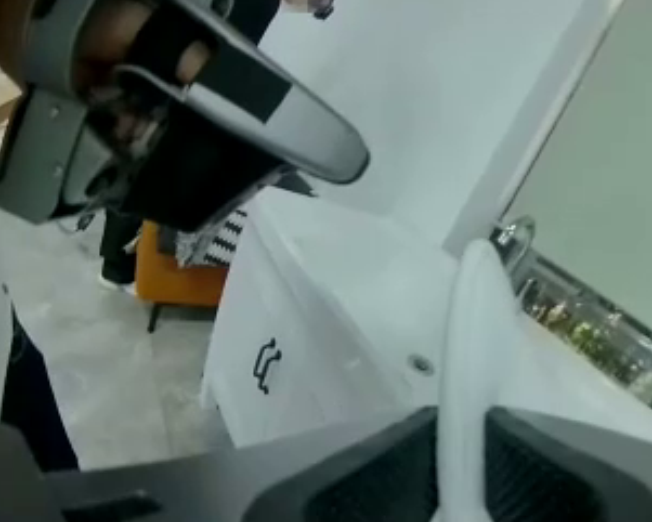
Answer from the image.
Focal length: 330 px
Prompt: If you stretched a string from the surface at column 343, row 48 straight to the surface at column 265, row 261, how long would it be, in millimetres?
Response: Roughly 1384 mm in a straight line.

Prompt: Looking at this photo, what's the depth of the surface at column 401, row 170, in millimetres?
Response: About 1080 mm.

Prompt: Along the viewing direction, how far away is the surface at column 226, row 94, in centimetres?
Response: Estimated at 11.9 cm.

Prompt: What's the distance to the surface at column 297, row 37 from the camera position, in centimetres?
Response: It's about 215.1 cm away.

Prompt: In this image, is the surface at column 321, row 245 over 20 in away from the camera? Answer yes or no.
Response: Yes

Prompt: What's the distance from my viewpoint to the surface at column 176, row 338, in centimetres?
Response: It's about 136.9 cm away.

